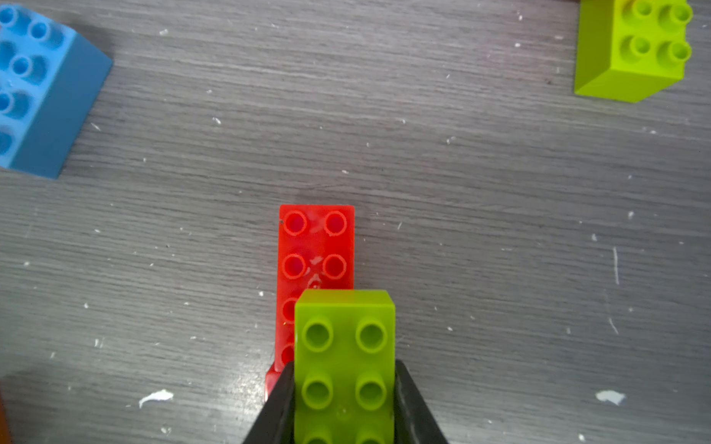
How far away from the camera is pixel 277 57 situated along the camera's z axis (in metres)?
0.130

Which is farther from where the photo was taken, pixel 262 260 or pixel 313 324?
pixel 262 260

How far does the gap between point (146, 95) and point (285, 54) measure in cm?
7.3

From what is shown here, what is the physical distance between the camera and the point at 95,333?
116 mm

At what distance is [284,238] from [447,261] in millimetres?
76

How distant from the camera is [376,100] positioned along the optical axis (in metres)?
0.129

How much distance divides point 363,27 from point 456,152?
0.248 feet

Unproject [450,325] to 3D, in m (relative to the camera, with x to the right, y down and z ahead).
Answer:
(0.044, 0.045, 0.120)

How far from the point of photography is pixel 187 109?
12.7cm

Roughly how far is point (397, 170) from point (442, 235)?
1.43 inches

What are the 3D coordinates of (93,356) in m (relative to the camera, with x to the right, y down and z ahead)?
(-0.123, 0.059, 0.115)

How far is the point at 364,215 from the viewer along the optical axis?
4.88 inches

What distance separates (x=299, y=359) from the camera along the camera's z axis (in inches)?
2.74

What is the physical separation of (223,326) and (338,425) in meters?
0.077

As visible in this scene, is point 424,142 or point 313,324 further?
point 424,142

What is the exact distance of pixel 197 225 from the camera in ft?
0.399

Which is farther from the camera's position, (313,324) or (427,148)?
(427,148)

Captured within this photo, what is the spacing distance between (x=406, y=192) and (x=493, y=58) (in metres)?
0.078

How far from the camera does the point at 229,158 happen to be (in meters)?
0.125

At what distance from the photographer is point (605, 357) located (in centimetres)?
12.1

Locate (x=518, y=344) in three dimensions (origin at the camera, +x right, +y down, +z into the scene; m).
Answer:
(0.075, 0.053, 0.121)
